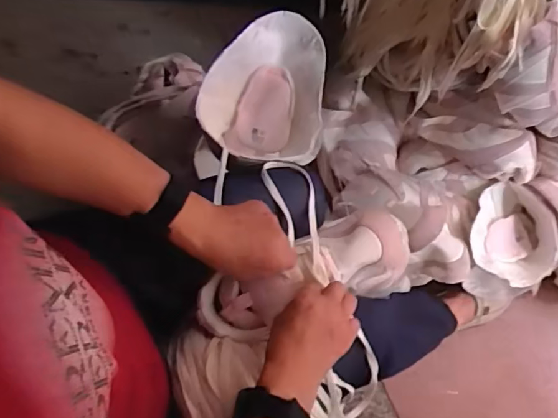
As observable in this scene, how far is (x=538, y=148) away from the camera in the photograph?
857 mm

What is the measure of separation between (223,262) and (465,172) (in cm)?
59.2

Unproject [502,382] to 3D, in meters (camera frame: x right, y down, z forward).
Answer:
(0.439, 0.341, 0.938)

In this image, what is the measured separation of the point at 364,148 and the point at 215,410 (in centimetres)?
54.8

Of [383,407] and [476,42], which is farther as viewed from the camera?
[383,407]

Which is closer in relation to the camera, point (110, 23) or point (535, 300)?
point (535, 300)

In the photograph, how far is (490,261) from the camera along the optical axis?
827 mm

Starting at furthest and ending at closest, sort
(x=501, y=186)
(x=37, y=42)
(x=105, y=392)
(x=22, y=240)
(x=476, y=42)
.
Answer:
(x=37, y=42) > (x=501, y=186) > (x=476, y=42) > (x=105, y=392) > (x=22, y=240)

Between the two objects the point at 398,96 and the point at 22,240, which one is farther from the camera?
the point at 398,96

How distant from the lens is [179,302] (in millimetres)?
591

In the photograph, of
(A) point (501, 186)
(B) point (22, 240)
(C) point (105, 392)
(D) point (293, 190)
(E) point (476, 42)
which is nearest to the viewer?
(B) point (22, 240)

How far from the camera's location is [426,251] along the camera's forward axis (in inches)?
30.97

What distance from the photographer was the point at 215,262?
1.566 ft

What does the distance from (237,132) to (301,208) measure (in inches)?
8.39

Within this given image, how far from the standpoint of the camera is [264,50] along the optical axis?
0.69 m

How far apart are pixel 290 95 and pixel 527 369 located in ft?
2.36

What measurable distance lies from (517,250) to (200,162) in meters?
0.61

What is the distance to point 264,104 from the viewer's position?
71.4 centimetres

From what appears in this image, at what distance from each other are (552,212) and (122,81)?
0.93 m

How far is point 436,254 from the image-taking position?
777mm

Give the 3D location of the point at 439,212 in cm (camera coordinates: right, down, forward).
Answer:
(24.3, 0.5, 72.6)

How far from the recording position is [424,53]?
824 millimetres

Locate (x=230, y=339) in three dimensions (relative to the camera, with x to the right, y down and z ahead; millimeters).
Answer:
(-54, 146, 555)
